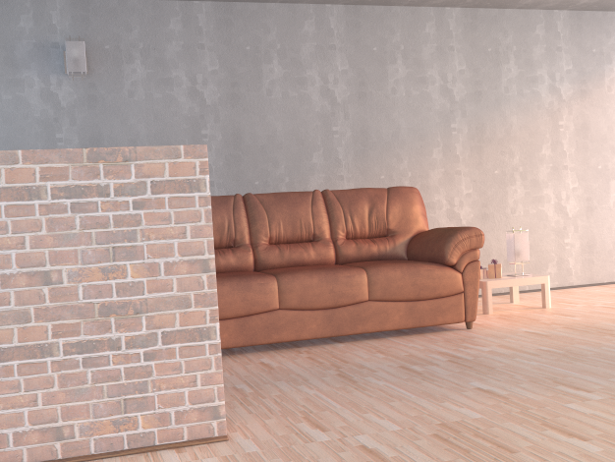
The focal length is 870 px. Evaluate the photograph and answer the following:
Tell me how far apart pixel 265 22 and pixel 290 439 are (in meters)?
4.52

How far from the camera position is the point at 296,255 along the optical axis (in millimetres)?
5770

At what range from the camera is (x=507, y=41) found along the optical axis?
7.48m

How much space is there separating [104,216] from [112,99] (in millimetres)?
3774

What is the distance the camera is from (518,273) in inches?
259

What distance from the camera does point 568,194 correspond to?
7.64 metres

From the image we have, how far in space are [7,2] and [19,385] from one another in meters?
4.24

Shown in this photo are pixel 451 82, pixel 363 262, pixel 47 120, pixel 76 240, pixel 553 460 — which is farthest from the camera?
pixel 451 82

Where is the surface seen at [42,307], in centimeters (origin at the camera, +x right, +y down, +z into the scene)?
(-88, 25, 297)

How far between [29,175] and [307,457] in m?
1.30

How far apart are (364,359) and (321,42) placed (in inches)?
128

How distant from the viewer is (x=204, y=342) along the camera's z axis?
10.2 feet

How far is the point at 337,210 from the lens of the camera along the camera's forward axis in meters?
6.01

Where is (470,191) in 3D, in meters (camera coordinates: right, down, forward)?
(1.39, -0.34, 7.39)

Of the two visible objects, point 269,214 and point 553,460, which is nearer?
point 553,460

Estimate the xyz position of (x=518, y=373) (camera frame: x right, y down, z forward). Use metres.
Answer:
(0.98, 0.66, 3.96)

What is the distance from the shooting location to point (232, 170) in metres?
6.84

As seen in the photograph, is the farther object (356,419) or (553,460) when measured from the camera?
(356,419)

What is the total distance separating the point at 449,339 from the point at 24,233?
2.88 m

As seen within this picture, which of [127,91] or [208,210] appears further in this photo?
[127,91]

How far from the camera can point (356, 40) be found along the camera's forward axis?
7.11 meters

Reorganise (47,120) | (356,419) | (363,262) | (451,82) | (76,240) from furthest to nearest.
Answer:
(451,82) → (47,120) → (363,262) → (356,419) → (76,240)

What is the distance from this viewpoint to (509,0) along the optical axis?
718 centimetres
